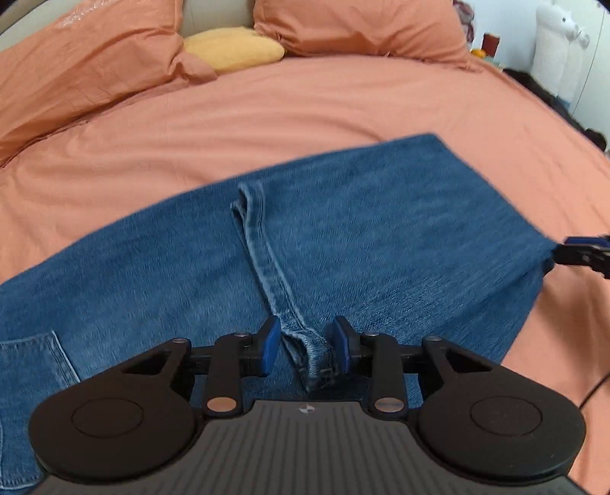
Query: Would you say the spot at pixel 191,225 is behind the spot at pixel 181,178, depth-wise, from the camera's view? Answer in JSON.
Result: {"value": false}
Query: Do you think the spot at pixel 437,221 or the spot at pixel 138,377 is closer to the camera? Answer in JSON.
Result: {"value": "spot at pixel 138,377"}
Query: From this vantage point, how far off is the spot at pixel 421,127 in centimetres? Answer in JSON.
Result: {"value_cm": 34}
Query: How far back from the lens is the spot at pixel 426,261 in centimetres? Answer in JSON.
Result: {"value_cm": 19}
